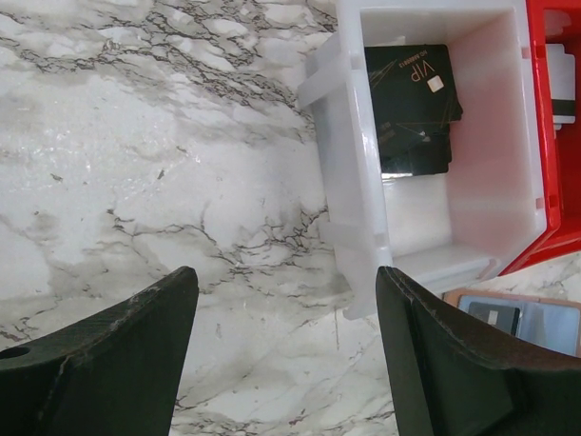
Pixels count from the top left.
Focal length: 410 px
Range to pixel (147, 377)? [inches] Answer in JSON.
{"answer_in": 4.0}
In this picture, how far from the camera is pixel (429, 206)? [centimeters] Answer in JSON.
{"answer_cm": 30.5}
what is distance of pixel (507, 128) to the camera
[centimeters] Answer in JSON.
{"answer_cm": 24.7}
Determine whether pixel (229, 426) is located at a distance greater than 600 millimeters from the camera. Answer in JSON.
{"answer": false}
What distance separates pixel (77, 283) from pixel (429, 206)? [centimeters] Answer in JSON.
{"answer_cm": 24.0}
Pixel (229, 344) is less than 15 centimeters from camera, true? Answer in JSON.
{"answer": false}
